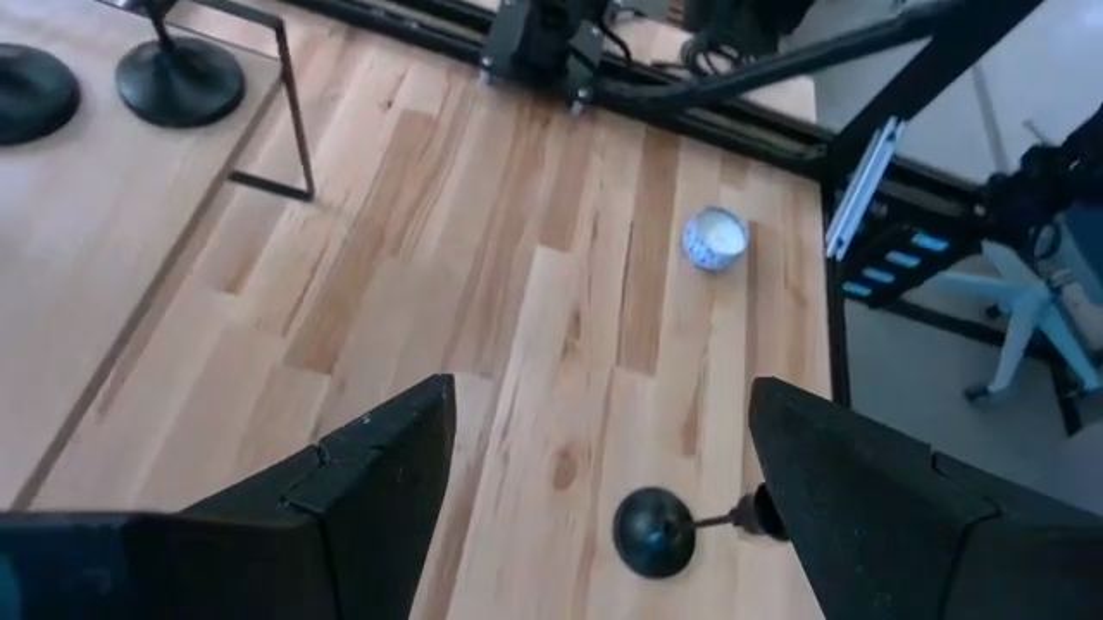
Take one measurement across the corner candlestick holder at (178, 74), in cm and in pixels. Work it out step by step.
Real size ~ 6.0 cm
Edges: (143, 119), (201, 40)
Size in pixels = sqrt((201 - 143)**2 + (119 - 40)**2) = 98 px
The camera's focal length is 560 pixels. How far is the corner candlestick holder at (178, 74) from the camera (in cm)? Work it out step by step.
Depth = focal length * real size / size in pixels = 560 * 6.0 / 98 = 34.3 cm
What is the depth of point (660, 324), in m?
0.539
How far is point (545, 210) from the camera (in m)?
0.564
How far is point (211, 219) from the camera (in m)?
0.470
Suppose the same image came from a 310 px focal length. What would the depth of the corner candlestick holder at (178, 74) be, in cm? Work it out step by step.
Depth = focal length * real size / size in pixels = 310 * 6.0 / 98 = 19.0 cm
